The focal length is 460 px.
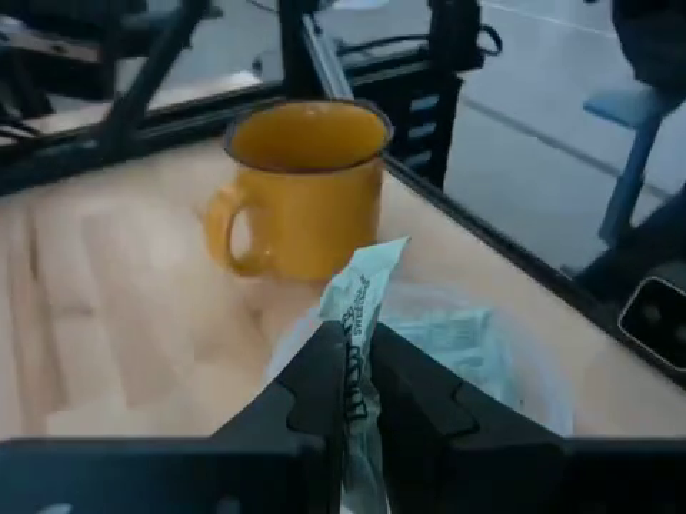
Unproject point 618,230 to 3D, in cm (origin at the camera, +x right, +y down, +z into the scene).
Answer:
(52.6, -5.1, 92.0)

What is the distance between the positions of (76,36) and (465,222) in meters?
0.296

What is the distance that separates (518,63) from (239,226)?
2865 millimetres

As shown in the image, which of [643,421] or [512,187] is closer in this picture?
[643,421]

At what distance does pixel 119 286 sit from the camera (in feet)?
1.068

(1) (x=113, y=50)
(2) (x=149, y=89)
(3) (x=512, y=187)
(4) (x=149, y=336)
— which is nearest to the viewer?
(1) (x=113, y=50)

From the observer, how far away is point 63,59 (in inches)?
7.55

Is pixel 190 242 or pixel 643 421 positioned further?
pixel 190 242

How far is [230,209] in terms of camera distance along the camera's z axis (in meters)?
0.277

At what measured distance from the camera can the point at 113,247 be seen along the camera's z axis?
1.179 ft

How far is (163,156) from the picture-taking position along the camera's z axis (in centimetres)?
47.1

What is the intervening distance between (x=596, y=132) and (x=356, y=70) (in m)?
1.903

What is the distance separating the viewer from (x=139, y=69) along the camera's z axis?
0.433 meters

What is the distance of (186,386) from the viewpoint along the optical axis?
0.264 meters

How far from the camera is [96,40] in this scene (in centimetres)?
18.6

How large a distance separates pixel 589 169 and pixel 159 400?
2.006 m

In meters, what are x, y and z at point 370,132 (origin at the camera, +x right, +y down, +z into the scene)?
(0.019, -0.086, 0.321)

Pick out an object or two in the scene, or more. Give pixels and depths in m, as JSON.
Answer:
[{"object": "pale green paper sachet", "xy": [360, 317], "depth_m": 0.102}]
